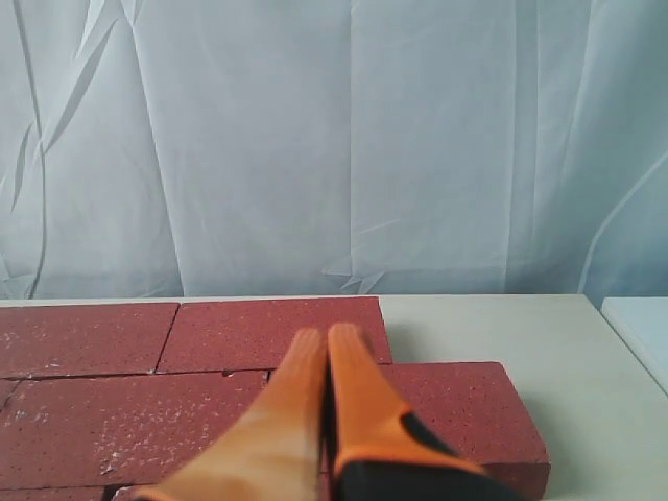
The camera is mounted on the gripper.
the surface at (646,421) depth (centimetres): 51.9
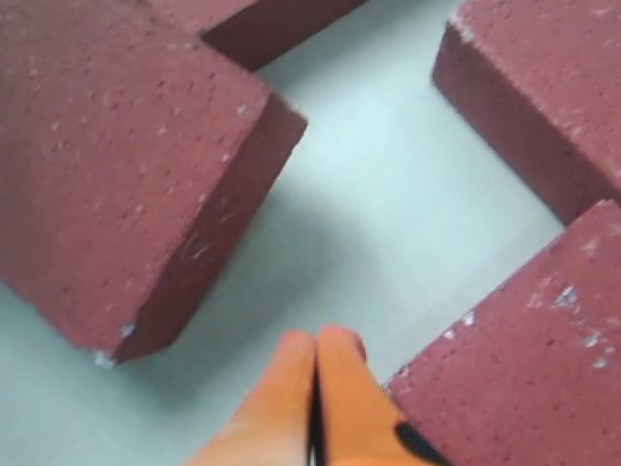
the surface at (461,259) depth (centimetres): 27.1
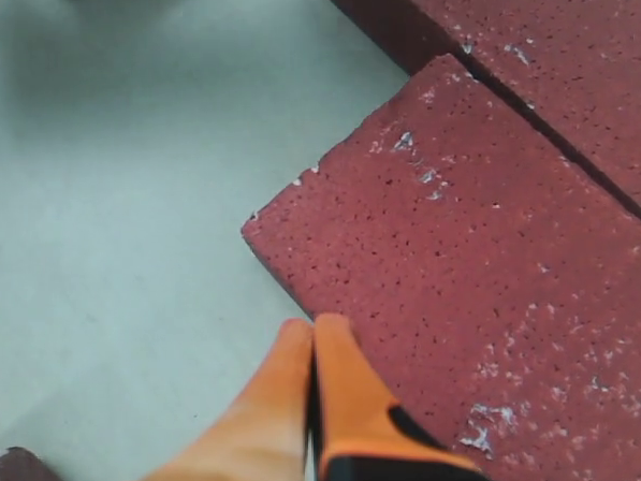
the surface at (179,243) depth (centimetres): 25.5
